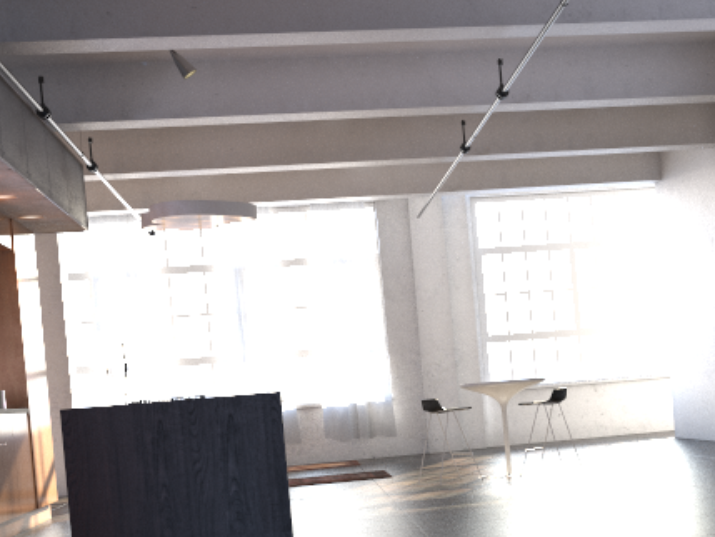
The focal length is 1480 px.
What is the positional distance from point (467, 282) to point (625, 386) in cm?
290

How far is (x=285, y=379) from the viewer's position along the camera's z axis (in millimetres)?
21729

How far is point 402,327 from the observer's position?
72.1 ft

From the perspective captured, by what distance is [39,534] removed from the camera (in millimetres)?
12505

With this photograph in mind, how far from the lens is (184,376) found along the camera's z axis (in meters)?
21.9

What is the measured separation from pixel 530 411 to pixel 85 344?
6.47 meters

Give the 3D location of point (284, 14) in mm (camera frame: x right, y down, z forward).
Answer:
(-486, -1755, 10730)

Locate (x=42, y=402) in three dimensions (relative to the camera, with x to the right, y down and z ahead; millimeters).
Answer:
(-2875, 1264, 14276)

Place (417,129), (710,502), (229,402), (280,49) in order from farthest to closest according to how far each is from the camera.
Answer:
(417,129) → (280,49) → (710,502) → (229,402)

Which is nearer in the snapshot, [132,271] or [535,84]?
[535,84]

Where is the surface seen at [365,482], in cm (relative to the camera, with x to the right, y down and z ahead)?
(8, 225, 1560)

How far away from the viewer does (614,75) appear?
13775 millimetres

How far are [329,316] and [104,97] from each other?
8.82 meters

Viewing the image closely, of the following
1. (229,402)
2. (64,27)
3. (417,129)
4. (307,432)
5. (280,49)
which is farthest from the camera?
(307,432)

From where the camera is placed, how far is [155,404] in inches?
321

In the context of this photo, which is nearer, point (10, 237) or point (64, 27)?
point (64, 27)

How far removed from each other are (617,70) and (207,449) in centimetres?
708

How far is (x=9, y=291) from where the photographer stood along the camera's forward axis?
13.6 metres

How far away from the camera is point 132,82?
13586mm

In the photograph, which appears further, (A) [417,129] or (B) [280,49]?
(A) [417,129]

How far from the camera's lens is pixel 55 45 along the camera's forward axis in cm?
1079

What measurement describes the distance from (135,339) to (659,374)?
7751mm

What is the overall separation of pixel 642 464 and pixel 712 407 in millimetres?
3715
